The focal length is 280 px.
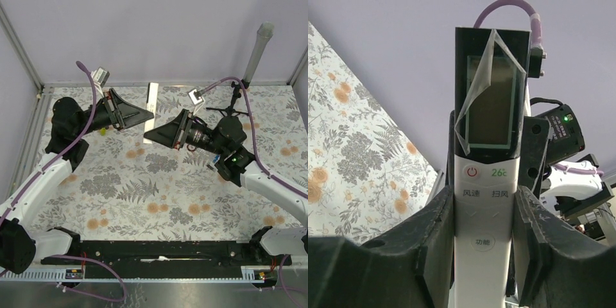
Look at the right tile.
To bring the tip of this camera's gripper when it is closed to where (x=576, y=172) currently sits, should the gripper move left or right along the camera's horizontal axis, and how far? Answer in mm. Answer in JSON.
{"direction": "right", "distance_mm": 178}

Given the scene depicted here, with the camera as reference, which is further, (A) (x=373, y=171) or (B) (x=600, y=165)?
(B) (x=600, y=165)

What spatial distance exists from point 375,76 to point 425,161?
0.283 metres

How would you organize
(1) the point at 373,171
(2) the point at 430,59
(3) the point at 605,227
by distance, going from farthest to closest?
(3) the point at 605,227 → (2) the point at 430,59 → (1) the point at 373,171

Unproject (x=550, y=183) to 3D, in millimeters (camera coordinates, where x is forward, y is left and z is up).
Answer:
(380, -127, -41)

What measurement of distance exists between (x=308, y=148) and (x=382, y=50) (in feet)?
1.163

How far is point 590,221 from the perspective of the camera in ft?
3.461

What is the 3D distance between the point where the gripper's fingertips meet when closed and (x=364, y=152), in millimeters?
577

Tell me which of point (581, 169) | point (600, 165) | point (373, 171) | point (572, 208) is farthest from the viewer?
point (600, 165)

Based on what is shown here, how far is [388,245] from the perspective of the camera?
0.230 ft

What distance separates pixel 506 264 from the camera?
130 millimetres

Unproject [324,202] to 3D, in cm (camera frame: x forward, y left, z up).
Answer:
(52.4, 24.6, -8.9)

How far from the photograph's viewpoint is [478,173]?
118 mm

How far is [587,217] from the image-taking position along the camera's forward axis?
104.6 centimetres

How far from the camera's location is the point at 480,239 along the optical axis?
126 mm

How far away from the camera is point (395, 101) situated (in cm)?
84.0

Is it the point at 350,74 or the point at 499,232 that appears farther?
the point at 350,74

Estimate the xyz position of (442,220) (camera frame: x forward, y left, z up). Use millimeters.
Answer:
(96, 6, -23)

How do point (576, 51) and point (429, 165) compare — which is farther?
point (429, 165)

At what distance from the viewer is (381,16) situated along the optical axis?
733mm

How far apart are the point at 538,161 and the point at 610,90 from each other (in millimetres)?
650

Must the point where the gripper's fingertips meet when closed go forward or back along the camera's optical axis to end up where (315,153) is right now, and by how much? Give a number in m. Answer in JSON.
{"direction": "forward", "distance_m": 0.413}

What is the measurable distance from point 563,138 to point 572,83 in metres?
0.519

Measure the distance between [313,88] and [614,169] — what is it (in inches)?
33.64

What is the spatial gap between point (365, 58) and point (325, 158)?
34.8cm

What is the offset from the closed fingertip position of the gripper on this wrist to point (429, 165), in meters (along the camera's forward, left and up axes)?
(0.741, 0.113, -0.015)

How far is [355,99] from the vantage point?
73.9 cm
